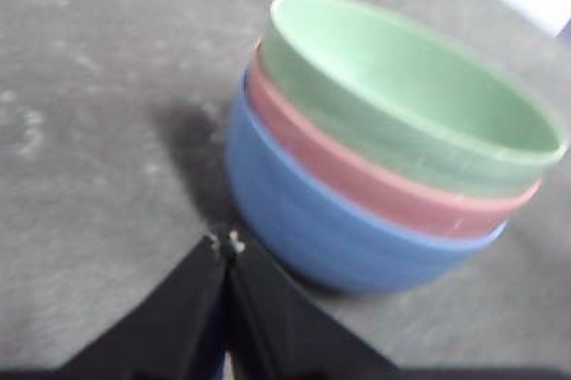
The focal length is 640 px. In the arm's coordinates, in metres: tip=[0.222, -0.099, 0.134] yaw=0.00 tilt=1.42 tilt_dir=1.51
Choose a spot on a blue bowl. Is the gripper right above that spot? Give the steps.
Blue bowl: pixel (320, 227)
Going straight down, the gripper lands: below the image
Error right in the image ~ 0.073 m
Error up in the image ~ 0.115 m
Image right, in the arm's axes = (cos(yaw), sin(yaw)) = (cos(0.00), sin(0.00)) = (1.000, 0.000)
Image up, in the arm's axes = (-sin(yaw), cos(yaw)) = (0.000, 1.000)
Move = error right * image right + error up * image up = 0.073 * (1.000, 0.000) + 0.115 * (0.000, 1.000) = (0.073, 0.115) m
New position = tip + move = (0.222, -0.099) + (0.073, 0.115) = (0.295, 0.016) m
Distance to move = sqrt(0.073**2 + 0.115**2) = 0.136 m
Lined up (within 0.02 m)? 0.136 >= 0.02, so no
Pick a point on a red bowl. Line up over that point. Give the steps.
Red bowl: pixel (370, 179)
Going straight down, the gripper lands: below the image
Error right in the image ~ 0.074 m
Error up in the image ~ 0.104 m
Image right, in the arm's axes = (cos(yaw), sin(yaw)) = (cos(0.00), sin(0.00)) = (1.000, 0.000)
Image up, in the arm's axes = (-sin(yaw), cos(yaw)) = (0.000, 1.000)
Move = error right * image right + error up * image up = 0.074 * (1.000, 0.000) + 0.104 * (0.000, 1.000) = (0.074, 0.104) m
New position = tip + move = (0.222, -0.099) + (0.074, 0.104) = (0.296, 0.005) m
Distance to move = sqrt(0.074**2 + 0.104**2) = 0.128 m
Lined up before the move (within 0.02 m)? 0.128 >= 0.02, so no
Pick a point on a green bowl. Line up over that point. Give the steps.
Green bowl: pixel (408, 92)
Going straight down, the gripper lands: below the image
Error right in the image ~ 0.132 m
Error up in the image ~ 0.234 m
Image right, in the arm's axes = (cos(yaw), sin(yaw)) = (cos(0.00), sin(0.00)) = (1.000, 0.000)
Image up, in the arm's axes = (-sin(yaw), cos(yaw)) = (0.000, 1.000)
Move = error right * image right + error up * image up = 0.132 * (1.000, 0.000) + 0.234 * (0.000, 1.000) = (0.132, 0.234) m
New position = tip + move = (0.222, -0.099) + (0.132, 0.234) = (0.354, 0.135) m
Distance to move = sqrt(0.132**2 + 0.234**2) = 0.269 m
Lined up before the move (within 0.02 m)? 0.269 >= 0.02, so no
